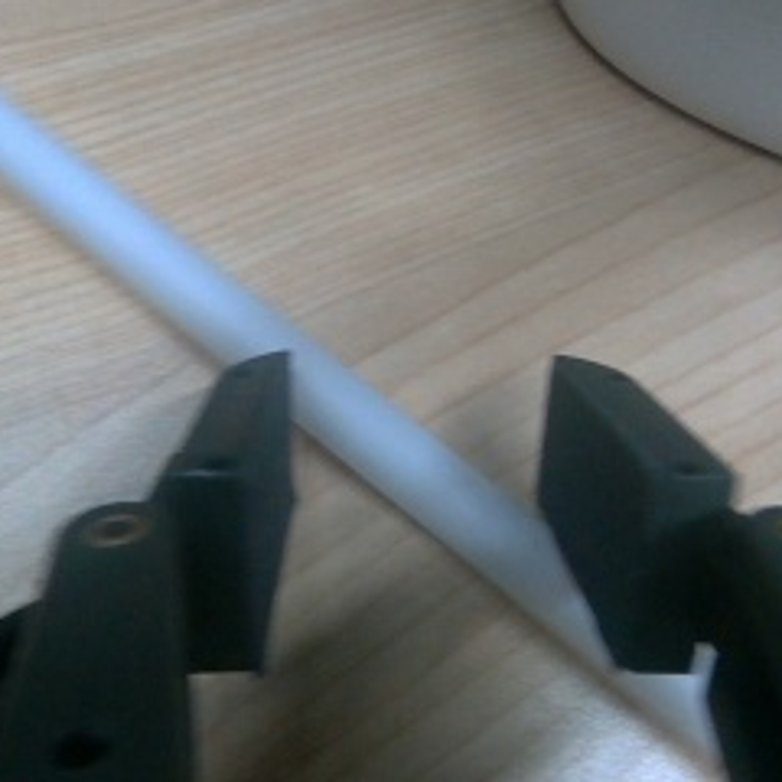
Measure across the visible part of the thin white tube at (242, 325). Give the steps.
Real span: about 1.1 cm
Endpoints: (218, 356), (261, 303)
Span in pixels = sqrt((261 - 218)^2 + (356 - 303)^2) = 68 px
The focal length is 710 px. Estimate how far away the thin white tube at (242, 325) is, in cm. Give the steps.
Distance from the camera = focal length * real span / span in pixels = 710 * 1.1 / 68 = 11.5 cm
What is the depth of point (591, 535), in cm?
8.1
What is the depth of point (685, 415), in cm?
11.8
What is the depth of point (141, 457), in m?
0.11
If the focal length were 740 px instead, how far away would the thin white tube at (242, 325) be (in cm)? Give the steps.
Distance from the camera = focal length * real span / span in pixels = 740 * 1.1 / 68 = 12.0 cm
